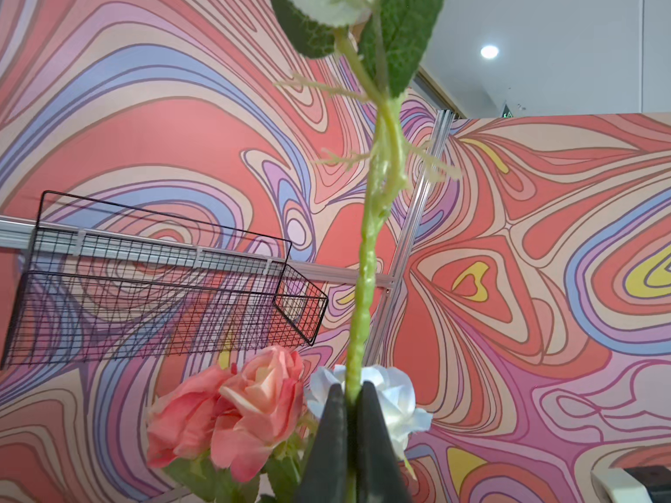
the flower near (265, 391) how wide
6.0 centimeters
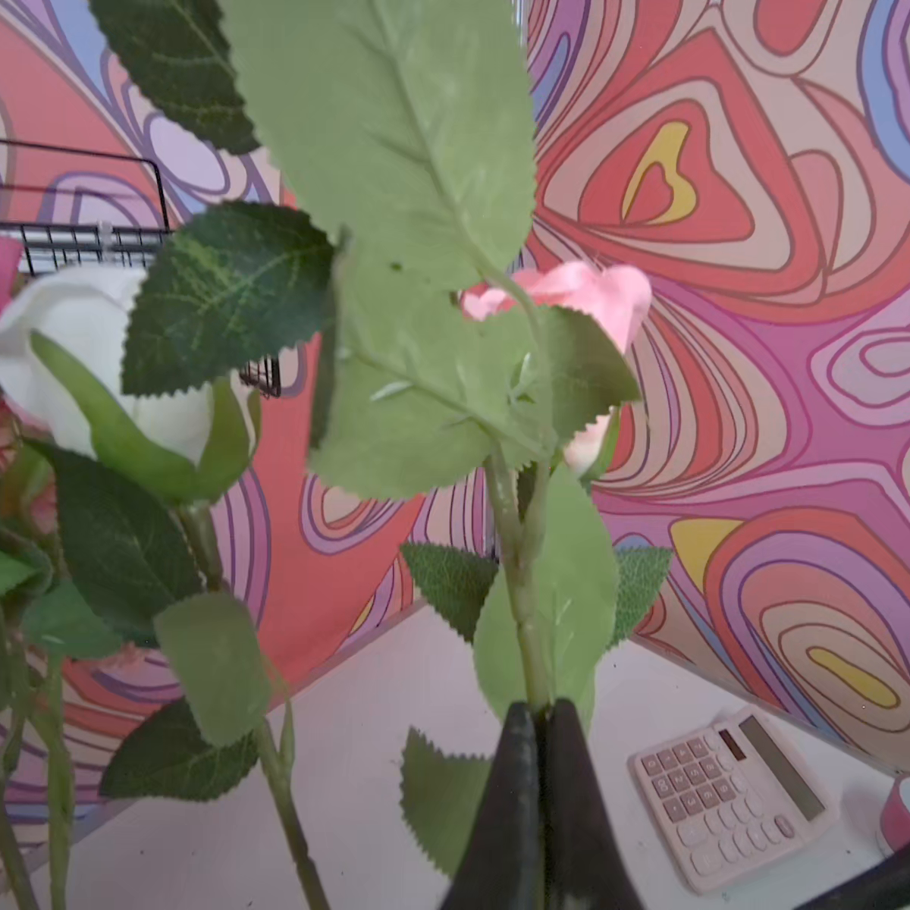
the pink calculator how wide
14.9 centimeters
